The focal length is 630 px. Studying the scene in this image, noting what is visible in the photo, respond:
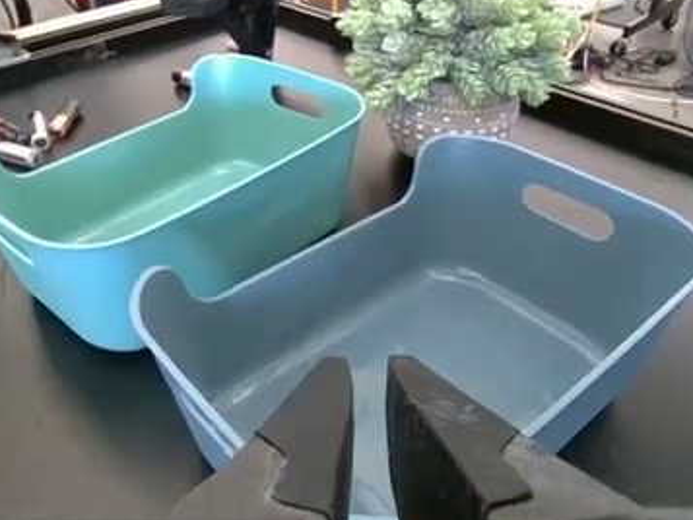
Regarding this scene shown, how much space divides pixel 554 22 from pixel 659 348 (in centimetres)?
20.4

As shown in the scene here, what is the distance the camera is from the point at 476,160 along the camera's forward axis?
31.9cm

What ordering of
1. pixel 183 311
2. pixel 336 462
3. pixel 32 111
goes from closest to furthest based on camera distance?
pixel 336 462
pixel 183 311
pixel 32 111

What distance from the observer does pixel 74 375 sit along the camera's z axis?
0.300m

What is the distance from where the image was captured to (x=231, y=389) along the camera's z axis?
0.284 m

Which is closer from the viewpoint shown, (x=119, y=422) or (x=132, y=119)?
(x=119, y=422)

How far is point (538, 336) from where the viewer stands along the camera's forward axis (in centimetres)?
31.8

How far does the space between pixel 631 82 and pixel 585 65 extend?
0.232m

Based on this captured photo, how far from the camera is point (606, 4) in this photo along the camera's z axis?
3038 mm

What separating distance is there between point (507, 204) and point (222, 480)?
275 millimetres

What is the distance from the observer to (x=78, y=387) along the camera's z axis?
11.59 inches

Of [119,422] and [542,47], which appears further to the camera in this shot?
[542,47]

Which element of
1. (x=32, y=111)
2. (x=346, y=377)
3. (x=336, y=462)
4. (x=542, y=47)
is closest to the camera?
(x=336, y=462)

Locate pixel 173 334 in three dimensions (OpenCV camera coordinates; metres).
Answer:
(-0.070, 0.030, 0.250)

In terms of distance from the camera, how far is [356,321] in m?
0.323

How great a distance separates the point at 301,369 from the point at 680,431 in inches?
6.55

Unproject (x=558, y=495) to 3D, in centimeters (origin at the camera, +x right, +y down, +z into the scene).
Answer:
(2.0, 2.3, 6.1)

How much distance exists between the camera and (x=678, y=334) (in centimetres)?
32.4

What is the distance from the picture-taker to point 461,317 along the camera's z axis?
0.328 meters

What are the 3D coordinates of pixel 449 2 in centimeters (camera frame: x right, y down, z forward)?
(6.0, -15.3, 38.3)

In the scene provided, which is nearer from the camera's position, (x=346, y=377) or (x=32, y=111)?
(x=346, y=377)

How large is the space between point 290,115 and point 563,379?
0.738ft

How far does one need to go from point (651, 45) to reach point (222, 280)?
3.056 meters
